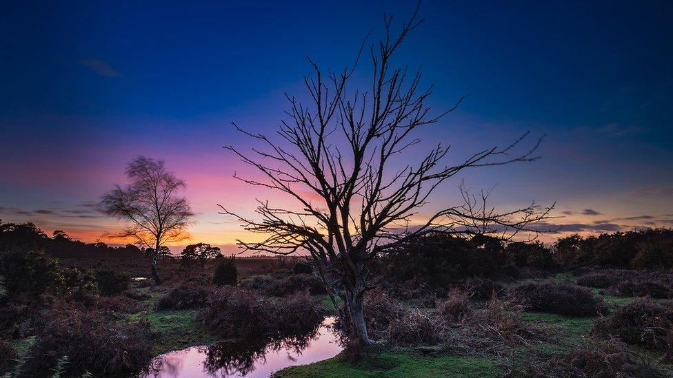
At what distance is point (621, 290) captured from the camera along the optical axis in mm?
13445

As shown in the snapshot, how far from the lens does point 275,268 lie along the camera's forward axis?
105 feet

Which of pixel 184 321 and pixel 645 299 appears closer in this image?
pixel 645 299

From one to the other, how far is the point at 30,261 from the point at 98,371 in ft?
20.0

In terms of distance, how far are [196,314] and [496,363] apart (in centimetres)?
996

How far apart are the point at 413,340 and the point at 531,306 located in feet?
16.7

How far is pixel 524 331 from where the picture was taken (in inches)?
317

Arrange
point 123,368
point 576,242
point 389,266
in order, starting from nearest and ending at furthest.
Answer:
point 123,368 → point 389,266 → point 576,242

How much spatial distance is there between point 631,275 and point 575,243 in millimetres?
18937

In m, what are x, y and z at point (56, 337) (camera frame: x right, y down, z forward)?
(-5.80, 3.08, 6.95)

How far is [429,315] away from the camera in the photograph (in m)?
9.05

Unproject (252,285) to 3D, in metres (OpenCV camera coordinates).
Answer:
(-5.09, 5.82, 20.22)

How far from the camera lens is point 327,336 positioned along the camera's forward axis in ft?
32.6

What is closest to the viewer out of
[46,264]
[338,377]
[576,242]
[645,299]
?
[338,377]

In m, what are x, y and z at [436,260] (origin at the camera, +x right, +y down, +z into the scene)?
(5.04, 3.63, 16.97)

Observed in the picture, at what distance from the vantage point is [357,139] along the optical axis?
233 inches

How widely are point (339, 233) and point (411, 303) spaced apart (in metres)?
8.88

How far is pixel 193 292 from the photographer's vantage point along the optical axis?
1405cm

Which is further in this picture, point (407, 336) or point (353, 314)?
point (407, 336)

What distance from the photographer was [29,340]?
5.12m

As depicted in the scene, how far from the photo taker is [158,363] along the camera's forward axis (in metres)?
7.41

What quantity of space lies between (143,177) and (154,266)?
739 cm

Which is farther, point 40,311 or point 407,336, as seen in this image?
point 40,311
